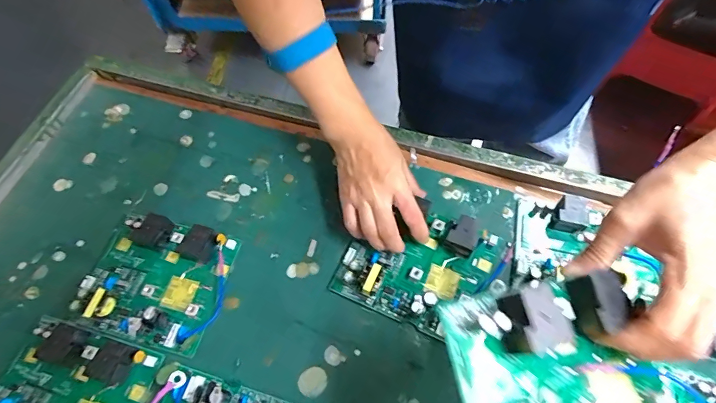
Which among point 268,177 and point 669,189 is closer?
point 669,189

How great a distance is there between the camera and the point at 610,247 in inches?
9.06

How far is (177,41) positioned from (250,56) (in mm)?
188

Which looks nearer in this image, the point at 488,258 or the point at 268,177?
the point at 488,258

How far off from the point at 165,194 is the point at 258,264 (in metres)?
0.137

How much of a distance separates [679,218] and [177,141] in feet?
1.518

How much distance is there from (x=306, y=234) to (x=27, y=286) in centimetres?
27.5

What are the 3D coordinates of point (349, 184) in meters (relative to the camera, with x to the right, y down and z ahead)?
(-0.008, -0.016, 0.365)

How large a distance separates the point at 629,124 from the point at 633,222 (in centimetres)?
90.9

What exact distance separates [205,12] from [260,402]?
1.043 metres

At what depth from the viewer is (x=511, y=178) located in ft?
1.399

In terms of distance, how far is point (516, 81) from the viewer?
500 millimetres

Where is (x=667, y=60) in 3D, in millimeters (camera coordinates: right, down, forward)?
(718, -328, 920)

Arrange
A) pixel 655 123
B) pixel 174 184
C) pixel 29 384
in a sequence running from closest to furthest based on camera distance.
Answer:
pixel 29 384
pixel 174 184
pixel 655 123

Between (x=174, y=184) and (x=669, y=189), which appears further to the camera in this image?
(x=174, y=184)

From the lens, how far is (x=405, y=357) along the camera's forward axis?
34.5cm

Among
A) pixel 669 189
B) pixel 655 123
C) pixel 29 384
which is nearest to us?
pixel 669 189

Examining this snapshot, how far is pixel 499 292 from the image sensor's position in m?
0.364

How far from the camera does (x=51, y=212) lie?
0.426 metres

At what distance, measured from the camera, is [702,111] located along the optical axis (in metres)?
0.886

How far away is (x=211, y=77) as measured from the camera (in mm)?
1139

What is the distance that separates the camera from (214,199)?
42.4cm

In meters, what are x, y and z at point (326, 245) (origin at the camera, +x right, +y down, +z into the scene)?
(-0.031, 0.044, 0.396)
